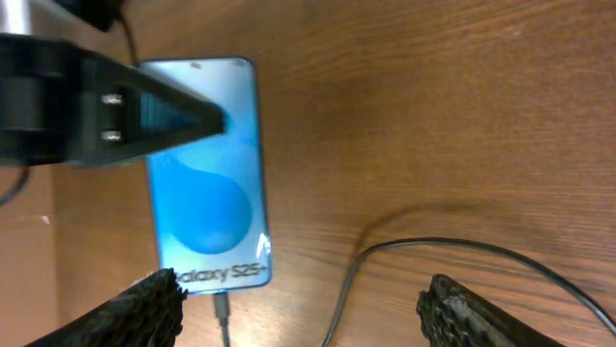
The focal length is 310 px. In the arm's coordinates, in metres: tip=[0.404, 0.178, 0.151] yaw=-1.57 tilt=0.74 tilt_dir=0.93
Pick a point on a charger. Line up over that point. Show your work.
Charger: pixel (472, 244)
Spot straight below the gripper: (436, 220)
Offset right in the picture ~ 0.024 m
Offset up in the picture ~ -0.014 m
Picture right, in the arm's axes = (cos(yaw), sin(yaw)) = (cos(-1.57), sin(-1.57)) = (0.001, -1.000)
Picture up, in the arm's axes = (-sin(yaw), cos(yaw)) = (1.000, 0.001)
Move = offset right * picture right + offset up * picture up = 0.024 * (0.001, -1.000) + (-0.014) * (1.000, 0.001) = (-0.014, -0.024) m
Target = tip + move = (0.404, 0.178) + (-0.014, -0.024) = (0.390, 0.154) m
Length of the move = sqrt((-0.014)**2 + (-0.024)**2) = 0.028 m
Lined up before moving (within 0.02 m)? 0.028 >= 0.02, so no
